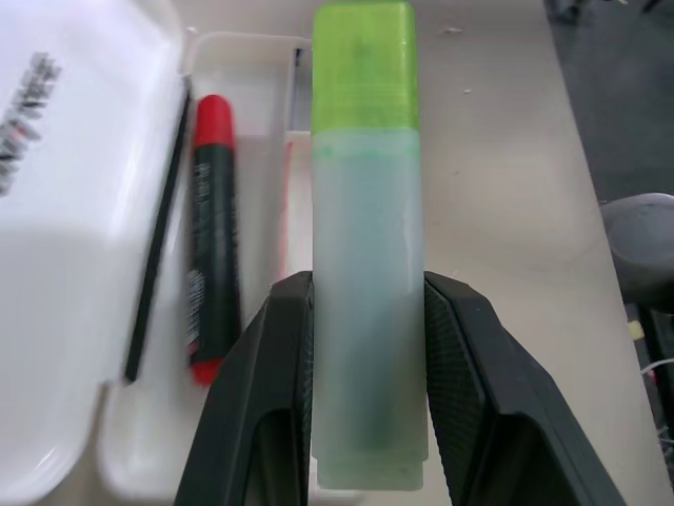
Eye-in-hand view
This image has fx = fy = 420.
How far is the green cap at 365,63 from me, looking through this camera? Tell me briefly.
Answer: It's roughly 0.091 meters from the lens.
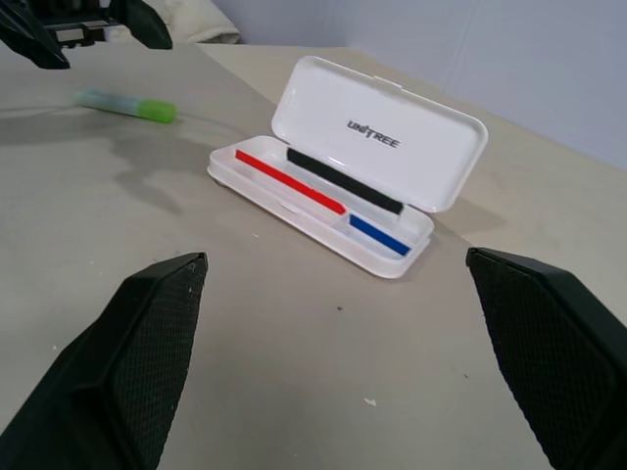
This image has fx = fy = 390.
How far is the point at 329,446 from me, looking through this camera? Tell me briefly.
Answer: It's roughly 0.177 meters from the lens.
